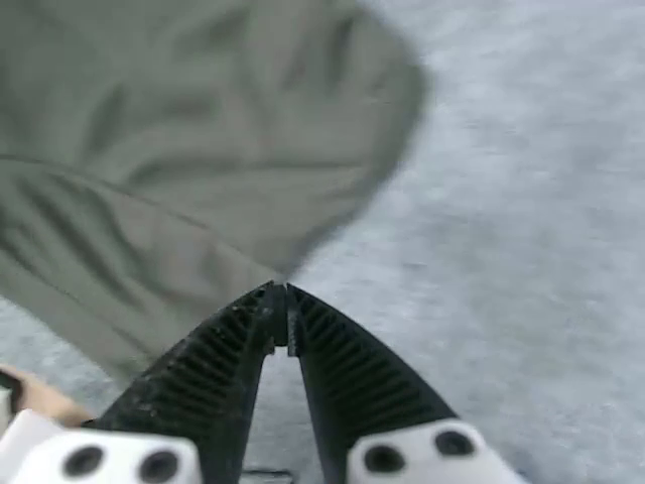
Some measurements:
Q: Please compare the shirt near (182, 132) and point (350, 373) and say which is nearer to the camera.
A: Closer: point (350, 373)
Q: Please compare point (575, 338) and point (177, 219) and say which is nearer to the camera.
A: Closer: point (177, 219)
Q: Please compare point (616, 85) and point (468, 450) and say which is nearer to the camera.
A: Closer: point (468, 450)
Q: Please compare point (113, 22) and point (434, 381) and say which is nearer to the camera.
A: Closer: point (113, 22)
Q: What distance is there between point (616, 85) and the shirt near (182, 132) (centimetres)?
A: Roughly 21.2 cm in a straight line.
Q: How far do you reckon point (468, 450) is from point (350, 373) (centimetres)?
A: About 3.0 cm apart.
